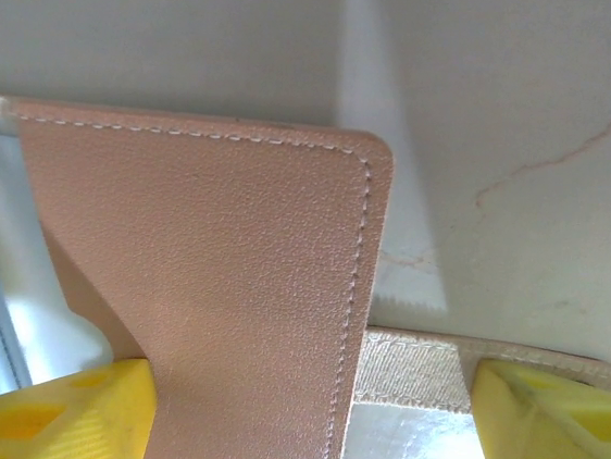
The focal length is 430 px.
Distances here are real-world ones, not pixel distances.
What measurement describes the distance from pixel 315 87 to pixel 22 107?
0.047 metres

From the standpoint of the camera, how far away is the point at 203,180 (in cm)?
7.0

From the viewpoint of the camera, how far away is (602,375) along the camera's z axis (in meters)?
0.089

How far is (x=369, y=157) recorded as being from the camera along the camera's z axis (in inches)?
2.63

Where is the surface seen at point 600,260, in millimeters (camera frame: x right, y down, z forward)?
(54, 6, 77)

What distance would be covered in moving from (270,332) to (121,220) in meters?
0.034

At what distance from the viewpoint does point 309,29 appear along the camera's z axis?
0.206 ft

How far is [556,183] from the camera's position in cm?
7.1

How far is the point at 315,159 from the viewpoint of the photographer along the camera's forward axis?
0.222 feet

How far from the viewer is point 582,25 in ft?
0.196

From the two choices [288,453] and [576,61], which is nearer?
[576,61]

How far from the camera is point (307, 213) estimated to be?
72mm

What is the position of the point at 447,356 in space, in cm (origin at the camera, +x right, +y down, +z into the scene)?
(3.0, 2.7, 9.0)

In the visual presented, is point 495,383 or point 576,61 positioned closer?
point 576,61

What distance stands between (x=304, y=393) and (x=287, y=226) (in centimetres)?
3.8

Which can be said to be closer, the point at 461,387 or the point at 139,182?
the point at 139,182

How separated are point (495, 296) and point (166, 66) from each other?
7.2cm

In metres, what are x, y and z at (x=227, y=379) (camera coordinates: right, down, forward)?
(-0.016, 0.031, 0.088)

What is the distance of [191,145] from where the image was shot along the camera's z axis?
0.068 metres

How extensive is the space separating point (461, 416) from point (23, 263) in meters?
0.101

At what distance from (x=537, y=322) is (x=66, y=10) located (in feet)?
0.325
